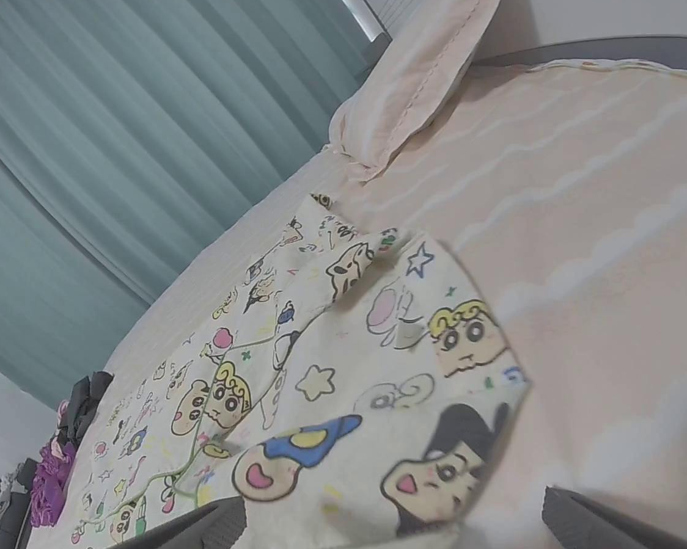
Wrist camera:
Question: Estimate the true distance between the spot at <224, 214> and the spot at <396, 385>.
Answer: 64.9 inches.

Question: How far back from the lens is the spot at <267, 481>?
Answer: 4.0 inches.

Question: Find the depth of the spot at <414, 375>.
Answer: 5.4 inches.

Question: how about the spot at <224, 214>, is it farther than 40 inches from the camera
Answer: Yes.

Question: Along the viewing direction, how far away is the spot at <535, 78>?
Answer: 15.4 inches.

